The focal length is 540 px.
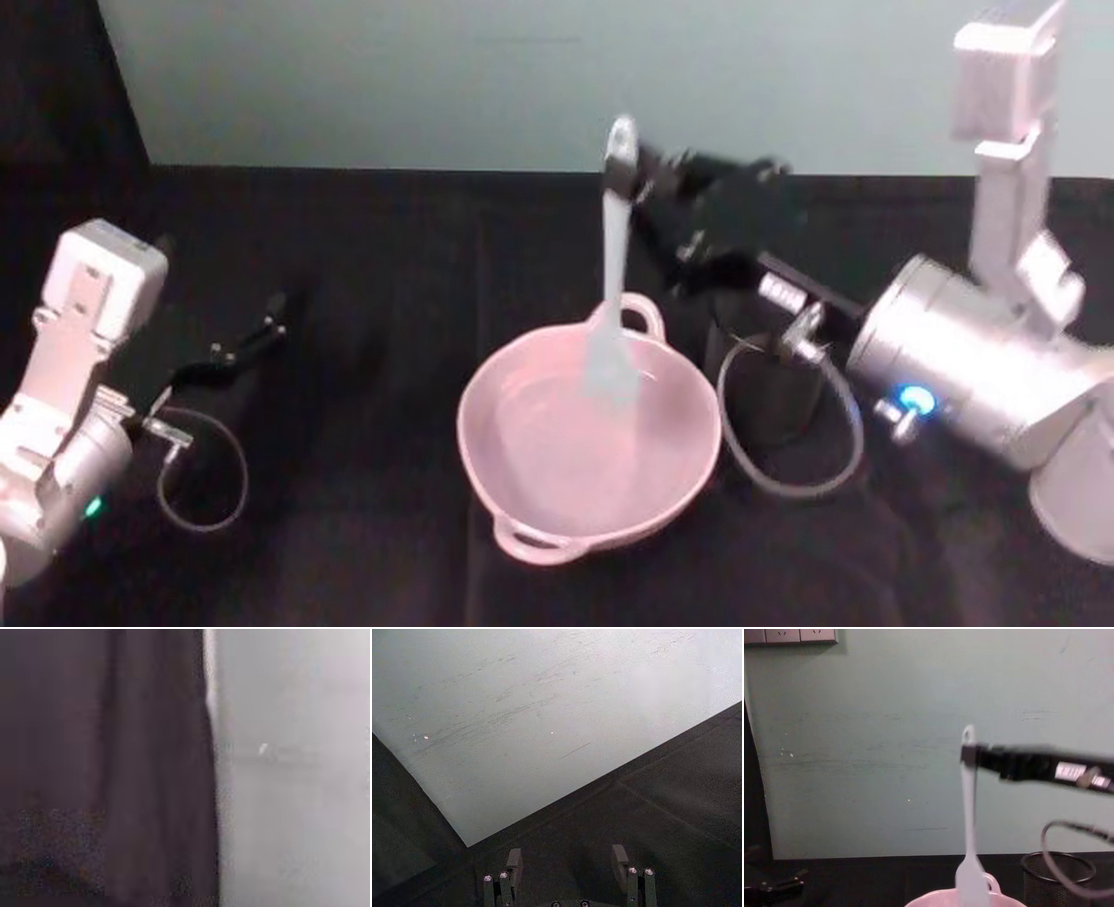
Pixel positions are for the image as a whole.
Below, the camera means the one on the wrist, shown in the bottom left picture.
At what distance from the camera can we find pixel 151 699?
92.7 centimetres

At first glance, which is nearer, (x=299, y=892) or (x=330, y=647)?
(x=330, y=647)

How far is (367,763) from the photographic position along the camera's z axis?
2.611 feet

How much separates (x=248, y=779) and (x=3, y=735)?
1.385 ft

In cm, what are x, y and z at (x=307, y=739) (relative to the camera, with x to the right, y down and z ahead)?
(18.4, -4.2, 85.6)

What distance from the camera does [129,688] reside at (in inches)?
36.08

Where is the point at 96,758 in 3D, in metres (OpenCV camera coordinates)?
(-0.156, -0.015, 0.925)

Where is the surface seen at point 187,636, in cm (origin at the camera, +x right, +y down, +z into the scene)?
(0.1, -21.9, 91.6)

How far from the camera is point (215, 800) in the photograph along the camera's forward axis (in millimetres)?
967

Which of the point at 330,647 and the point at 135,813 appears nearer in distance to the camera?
the point at 330,647

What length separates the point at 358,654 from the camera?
77.5cm

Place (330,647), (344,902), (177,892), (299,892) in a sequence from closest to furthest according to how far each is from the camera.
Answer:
(330,647) < (344,902) < (299,892) < (177,892)

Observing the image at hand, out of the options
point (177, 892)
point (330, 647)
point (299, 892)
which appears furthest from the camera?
point (177, 892)

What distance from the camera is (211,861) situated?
993mm

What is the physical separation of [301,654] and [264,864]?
1.186 feet

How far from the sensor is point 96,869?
38.26 inches

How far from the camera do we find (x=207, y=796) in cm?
96.2

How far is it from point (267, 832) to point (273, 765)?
119mm

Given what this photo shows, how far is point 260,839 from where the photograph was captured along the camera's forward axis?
95.7 cm

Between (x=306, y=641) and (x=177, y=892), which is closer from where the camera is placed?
(x=306, y=641)

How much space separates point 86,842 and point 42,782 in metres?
0.139

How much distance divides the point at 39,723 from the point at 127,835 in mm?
260

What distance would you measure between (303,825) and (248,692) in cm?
23.5
